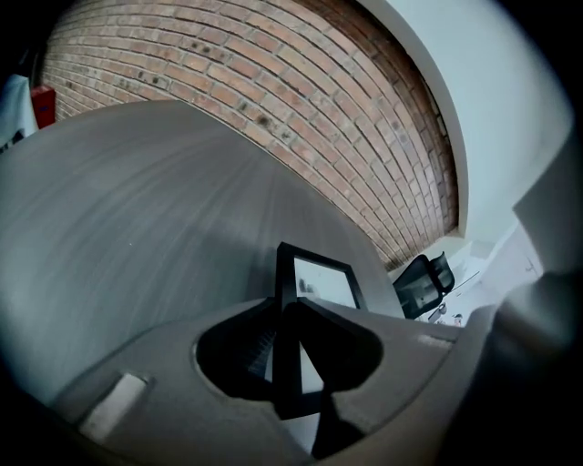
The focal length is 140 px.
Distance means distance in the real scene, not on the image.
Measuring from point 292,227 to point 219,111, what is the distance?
0.520 m

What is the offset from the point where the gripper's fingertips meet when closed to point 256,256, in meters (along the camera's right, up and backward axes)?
(-0.055, 0.019, -0.075)

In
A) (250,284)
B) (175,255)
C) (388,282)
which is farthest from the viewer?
(388,282)

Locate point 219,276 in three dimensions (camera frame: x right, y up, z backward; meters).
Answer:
(-0.077, -0.049, -0.135)

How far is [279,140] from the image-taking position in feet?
1.545

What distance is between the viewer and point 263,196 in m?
0.289

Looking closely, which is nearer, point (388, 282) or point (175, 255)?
point (175, 255)

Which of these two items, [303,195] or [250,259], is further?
[303,195]

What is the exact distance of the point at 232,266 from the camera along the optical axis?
0.504 feet

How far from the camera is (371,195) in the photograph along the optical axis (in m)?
0.626

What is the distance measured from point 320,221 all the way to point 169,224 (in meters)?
0.364

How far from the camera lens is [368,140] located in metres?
0.456

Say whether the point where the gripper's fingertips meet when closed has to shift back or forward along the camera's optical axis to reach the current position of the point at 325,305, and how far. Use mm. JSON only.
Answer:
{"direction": "back", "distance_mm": 20}

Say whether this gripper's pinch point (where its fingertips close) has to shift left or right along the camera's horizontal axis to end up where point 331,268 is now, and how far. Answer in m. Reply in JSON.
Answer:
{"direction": "right", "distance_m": 0.040}

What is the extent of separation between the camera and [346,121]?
415 millimetres

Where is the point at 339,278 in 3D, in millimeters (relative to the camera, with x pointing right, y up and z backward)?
(57, -56, -152)

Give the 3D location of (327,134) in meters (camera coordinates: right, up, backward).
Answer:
(0.141, 0.371, -0.452)

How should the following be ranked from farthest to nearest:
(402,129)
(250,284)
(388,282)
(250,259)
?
(388,282) → (402,129) → (250,259) → (250,284)

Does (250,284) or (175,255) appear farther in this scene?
(250,284)

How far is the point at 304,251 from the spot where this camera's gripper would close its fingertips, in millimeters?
54

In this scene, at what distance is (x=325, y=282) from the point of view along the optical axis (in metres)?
0.144

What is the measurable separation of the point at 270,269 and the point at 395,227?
3.060 feet

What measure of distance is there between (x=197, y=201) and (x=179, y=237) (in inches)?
2.50

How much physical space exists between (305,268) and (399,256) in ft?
4.158

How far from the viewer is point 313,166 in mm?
541

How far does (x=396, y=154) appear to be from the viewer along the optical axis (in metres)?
0.479

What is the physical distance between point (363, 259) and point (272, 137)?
0.584 meters
